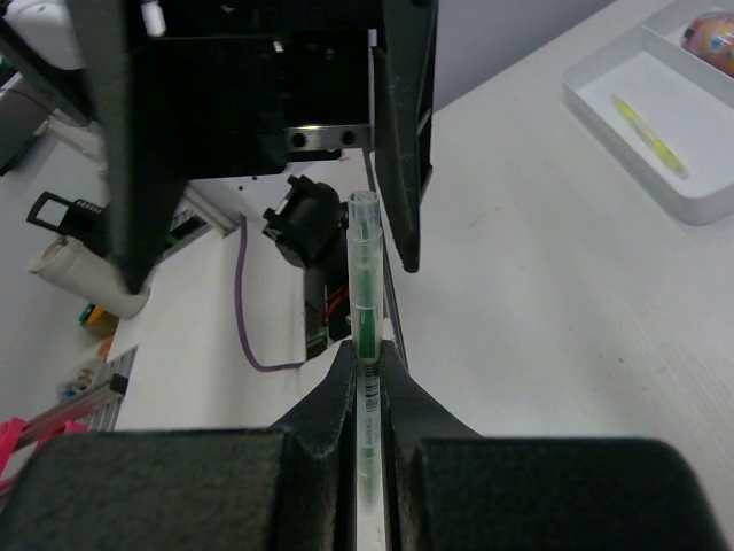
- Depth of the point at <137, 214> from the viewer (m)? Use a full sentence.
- The point at <137, 214> lies at roughly 0.127 meters from the camera.
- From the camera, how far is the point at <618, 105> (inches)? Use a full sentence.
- The point at <618, 105> lies at roughly 19.9 inches from the camera.
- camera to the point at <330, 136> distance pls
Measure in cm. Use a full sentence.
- Looking through the camera, the point at <330, 136> is about 17.9 centimeters away.
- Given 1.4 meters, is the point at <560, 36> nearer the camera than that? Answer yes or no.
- yes
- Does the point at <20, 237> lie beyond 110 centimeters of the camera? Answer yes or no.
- yes
